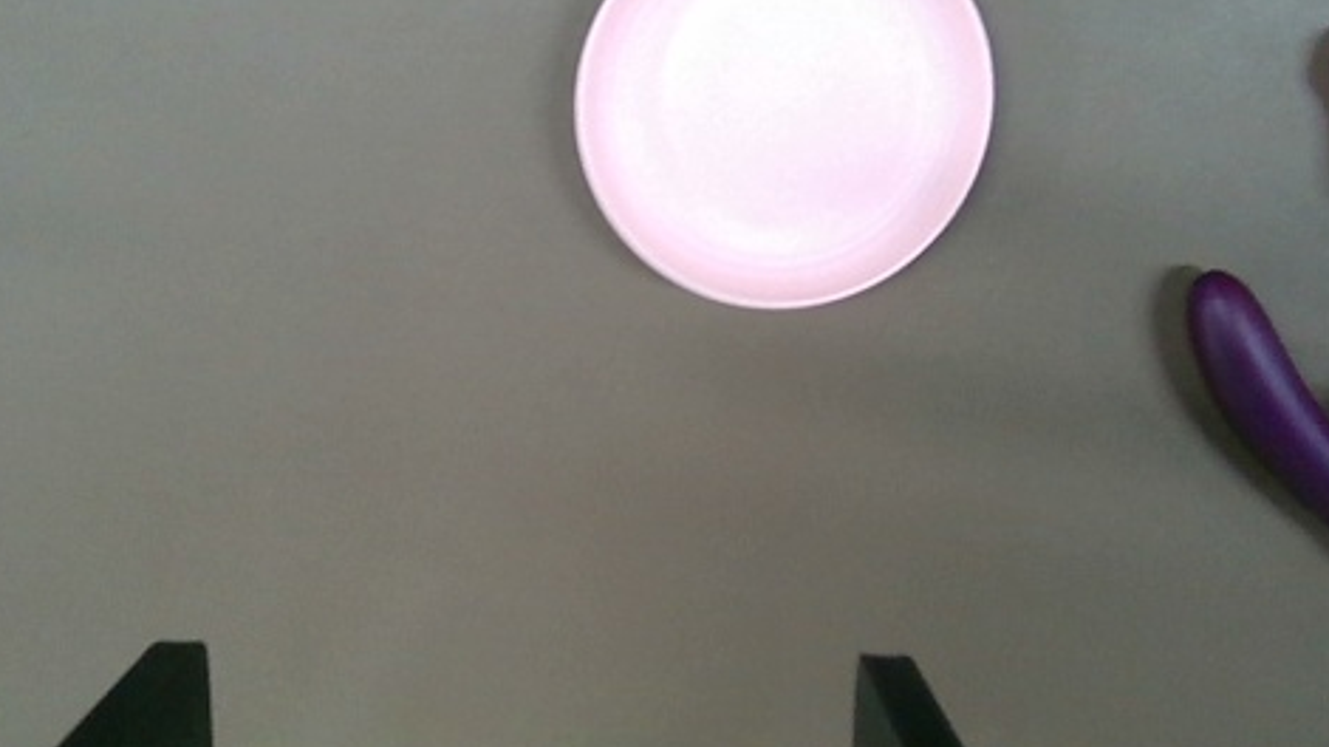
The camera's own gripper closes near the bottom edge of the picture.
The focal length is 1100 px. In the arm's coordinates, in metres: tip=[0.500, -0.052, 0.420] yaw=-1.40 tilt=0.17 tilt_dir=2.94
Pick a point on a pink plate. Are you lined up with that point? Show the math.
Pink plate: at (784, 91)
Where the gripper would land: (629, 234)
Gap right in the picture ≈ 0.077 m
Gap up in the picture ≈ 0.067 m
Picture right, in the arm's axes = (cos(yaw), sin(yaw)) = (cos(-1.40), sin(-1.40)) = (0.170, -0.985)
Picture up, in the arm's axes = (-sin(yaw), cos(yaw)) = (0.985, 0.170)
Move = gap right · picture right + gap up · picture up = 0.077 · (0.170, -0.985) + 0.067 · (0.985, 0.170) = (0.079, -0.064) m
Target = tip + move = (0.500, -0.052) + (0.079, -0.064) = (0.579, -0.116) m
Distance to move = √(0.079² + (-0.064)²) = 0.102 m
Lined up (within 0.02 m)? 0.102 ≥ 0.02, so no
